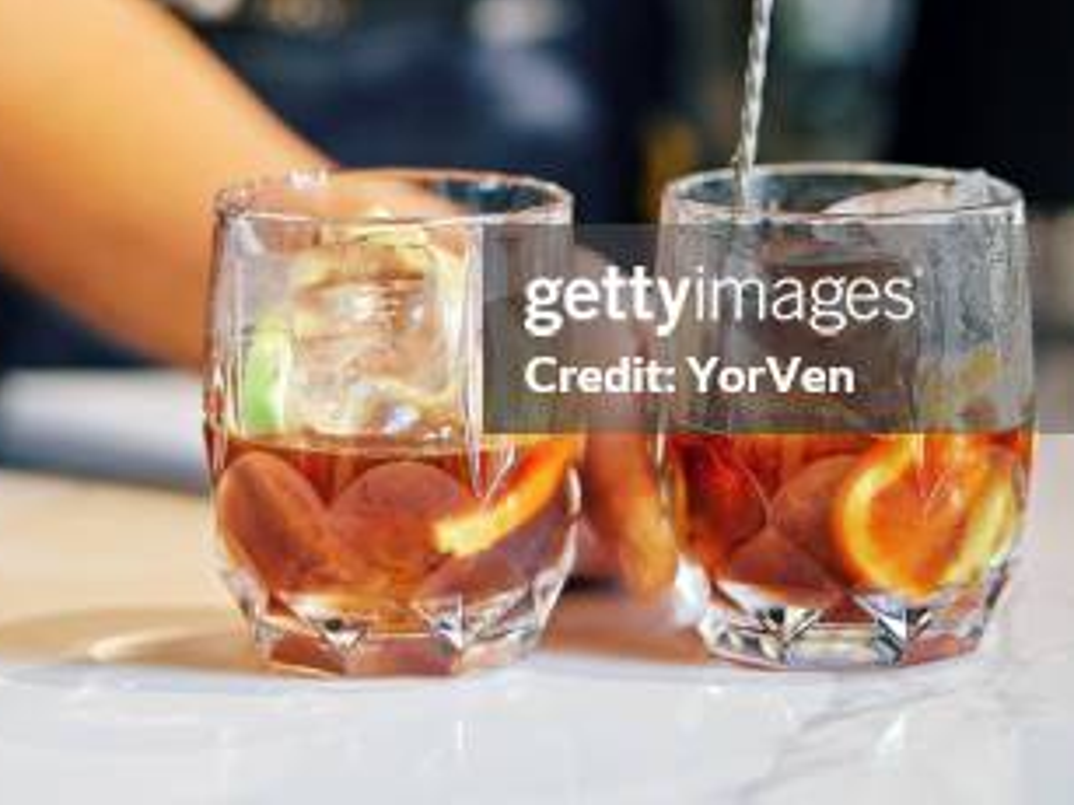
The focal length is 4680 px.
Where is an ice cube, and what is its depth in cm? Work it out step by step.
Pixel: (379, 337)
Opposite edges: (358, 432), (404, 229)
Apparent span = √((404 − 358)² + (432 − 229)²) = 208 px
Physical span ≈ 4.1 cm
Depth = focal length × physical span / apparent span = 4680 × 4.1 / 208 = 92.2 cm
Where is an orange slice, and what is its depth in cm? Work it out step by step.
Pixel: (925, 512)
Opposite edges: (841, 547), (1012, 477)
Apparent span = √((1012 − 841)² + (547 − 477)²) = 185 px
Physical span ≈ 3.6 cm
Depth = focal length × physical span / apparent span = 4680 × 3.6 / 185 = 91.1 cm
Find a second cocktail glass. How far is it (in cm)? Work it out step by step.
Pixel: (379, 421)
Opposite edges: (358, 173), (404, 670)
Apparent span = √((404 − 358)² + (670 − 173)²) = 499 px
Physical span ≈ 9.8 cm
Depth = focal length × physical span / apparent span = 4680 × 9.8 / 499 = 91.9 cm
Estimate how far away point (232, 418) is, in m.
0.93
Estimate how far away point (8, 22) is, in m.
1.23
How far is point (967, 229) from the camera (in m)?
0.92
